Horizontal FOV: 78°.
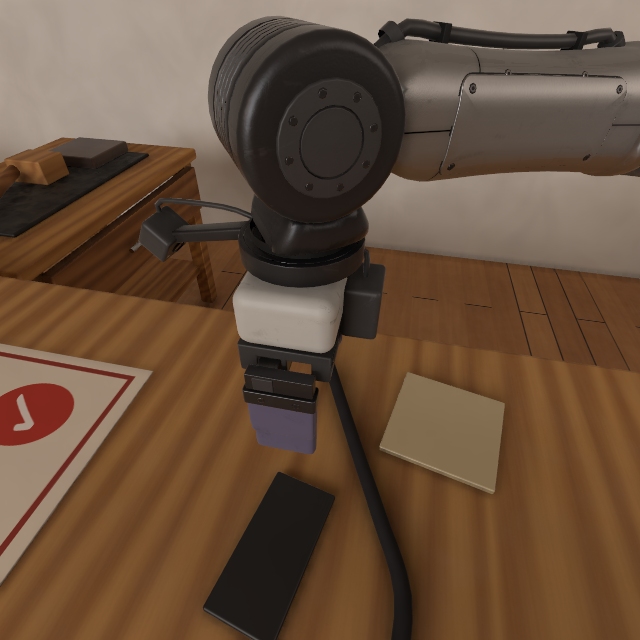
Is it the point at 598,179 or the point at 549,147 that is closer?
the point at 549,147

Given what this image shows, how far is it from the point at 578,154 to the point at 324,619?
400 millimetres

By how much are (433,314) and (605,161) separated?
5.648 feet

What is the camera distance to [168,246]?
24.6 centimetres

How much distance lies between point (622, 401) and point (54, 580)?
2.233 feet

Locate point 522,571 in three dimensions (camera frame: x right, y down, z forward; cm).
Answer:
(19.1, 23.7, 37.2)

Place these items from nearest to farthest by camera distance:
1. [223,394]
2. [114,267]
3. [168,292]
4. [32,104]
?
1. [223,394]
2. [114,267]
3. [168,292]
4. [32,104]

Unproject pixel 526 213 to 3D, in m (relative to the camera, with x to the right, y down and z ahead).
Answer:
(1.088, -0.561, 2.074)

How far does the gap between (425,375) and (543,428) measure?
15.6 cm

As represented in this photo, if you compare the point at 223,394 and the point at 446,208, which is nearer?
the point at 223,394

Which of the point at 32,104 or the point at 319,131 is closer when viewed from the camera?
the point at 319,131

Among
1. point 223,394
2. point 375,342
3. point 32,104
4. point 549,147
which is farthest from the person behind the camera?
point 32,104

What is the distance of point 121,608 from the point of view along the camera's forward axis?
0.347 meters

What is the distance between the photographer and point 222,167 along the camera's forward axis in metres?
2.270

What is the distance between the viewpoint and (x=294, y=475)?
0.442 meters

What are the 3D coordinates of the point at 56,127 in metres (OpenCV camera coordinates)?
(-1.560, -1.139, 2.331)

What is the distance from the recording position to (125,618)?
13.43 inches

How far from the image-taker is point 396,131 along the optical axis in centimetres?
16.1

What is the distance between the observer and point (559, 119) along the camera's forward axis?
20.3 cm

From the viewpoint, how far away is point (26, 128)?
93.57 inches

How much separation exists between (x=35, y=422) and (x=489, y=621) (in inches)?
21.16

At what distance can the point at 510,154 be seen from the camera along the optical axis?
0.673 ft

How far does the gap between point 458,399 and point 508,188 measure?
6.106 ft
